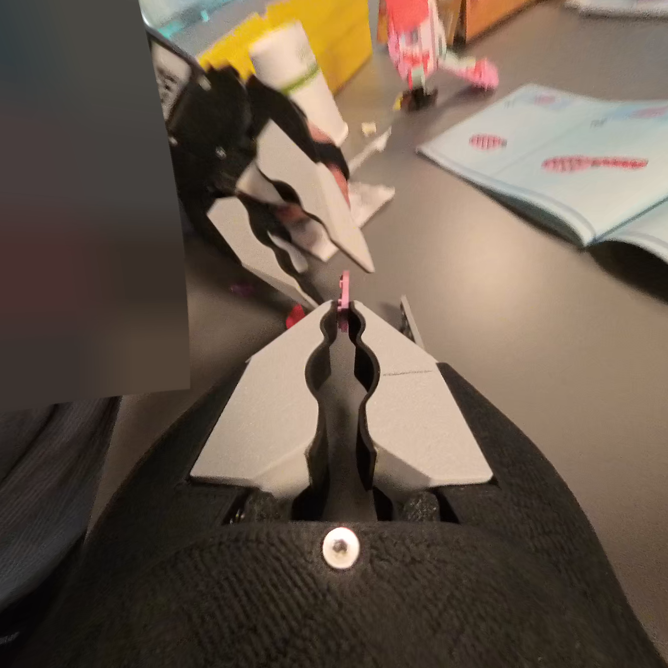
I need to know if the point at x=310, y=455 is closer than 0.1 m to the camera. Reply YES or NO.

YES.

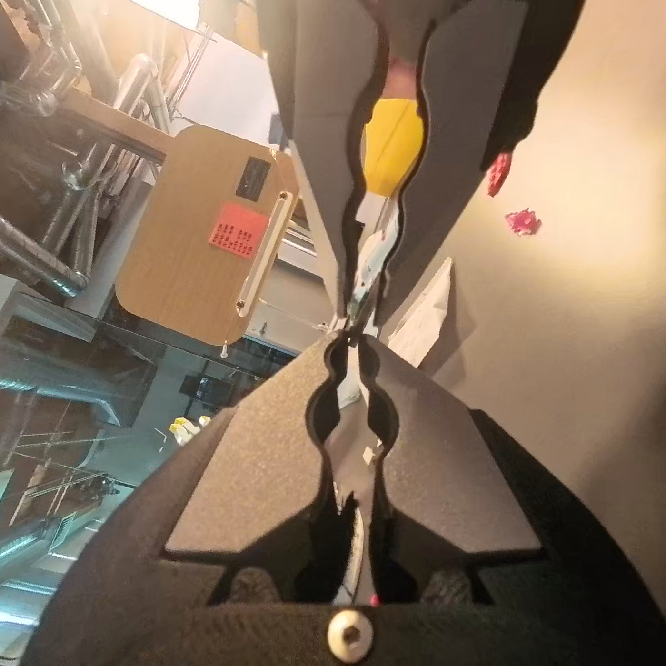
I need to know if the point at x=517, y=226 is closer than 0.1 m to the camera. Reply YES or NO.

NO.

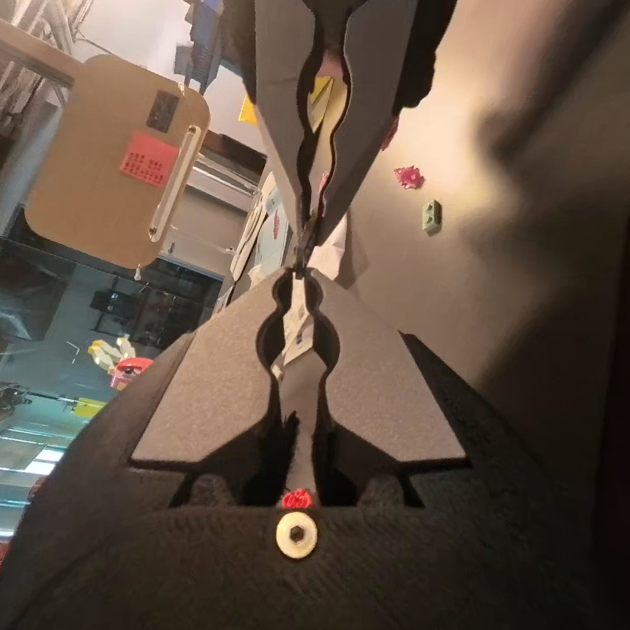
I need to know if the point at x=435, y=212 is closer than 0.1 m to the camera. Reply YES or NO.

NO.

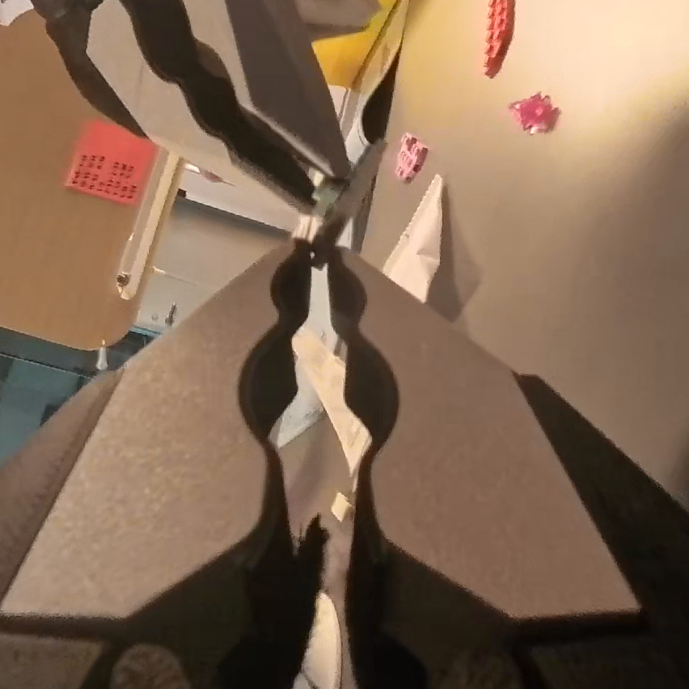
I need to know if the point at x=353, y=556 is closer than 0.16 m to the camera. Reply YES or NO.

NO.

